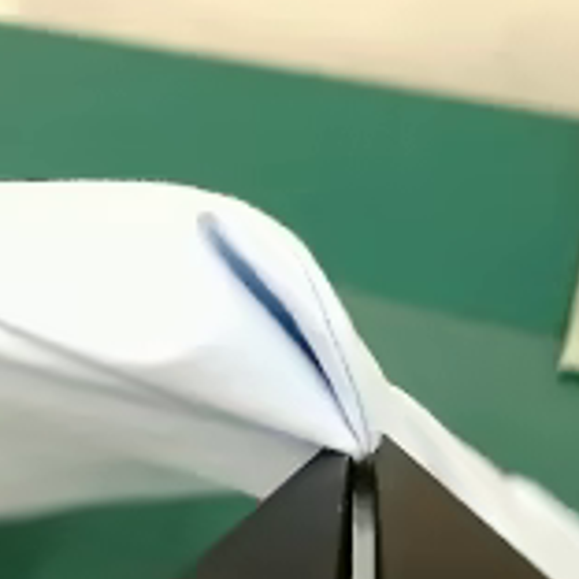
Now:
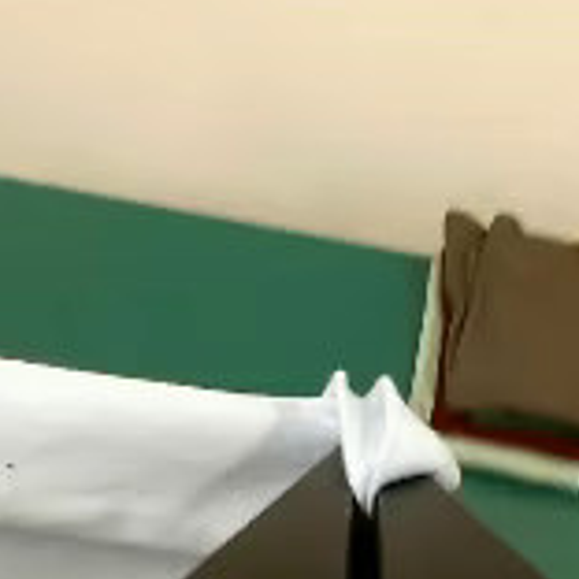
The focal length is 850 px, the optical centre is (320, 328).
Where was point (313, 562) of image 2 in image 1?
on the gripper
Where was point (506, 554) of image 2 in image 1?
on the gripper
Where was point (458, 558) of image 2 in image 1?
on the gripper
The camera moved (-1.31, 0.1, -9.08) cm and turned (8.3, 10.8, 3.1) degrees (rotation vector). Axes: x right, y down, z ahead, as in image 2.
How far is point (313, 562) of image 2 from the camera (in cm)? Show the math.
In image 1: it moves with the camera, so can't triangulate
Estimated depth: about 11.3 cm
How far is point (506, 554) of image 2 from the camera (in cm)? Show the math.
In image 1: it moves with the camera, so can't triangulate
Estimated depth: about 11.3 cm
